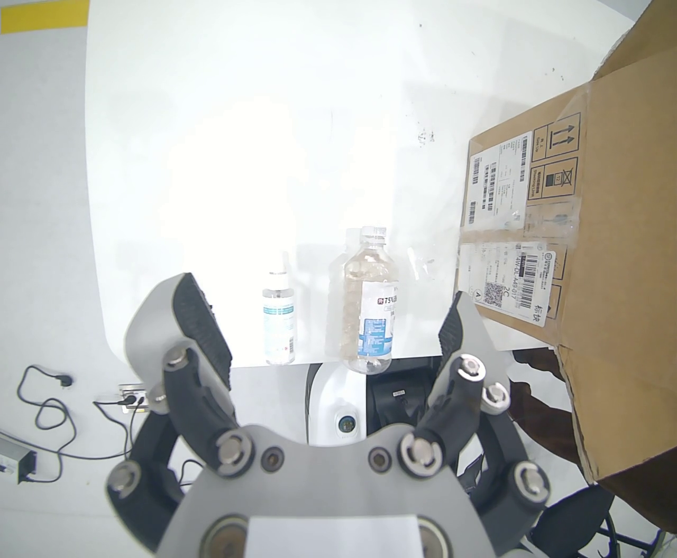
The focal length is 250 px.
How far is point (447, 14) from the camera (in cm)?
30.2
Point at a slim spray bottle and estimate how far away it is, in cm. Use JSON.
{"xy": [280, 317], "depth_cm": 30.3}
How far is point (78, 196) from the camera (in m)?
0.766
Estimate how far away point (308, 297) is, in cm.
34.3
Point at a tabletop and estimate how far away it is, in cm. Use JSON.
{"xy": [238, 158], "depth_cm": 29.6}
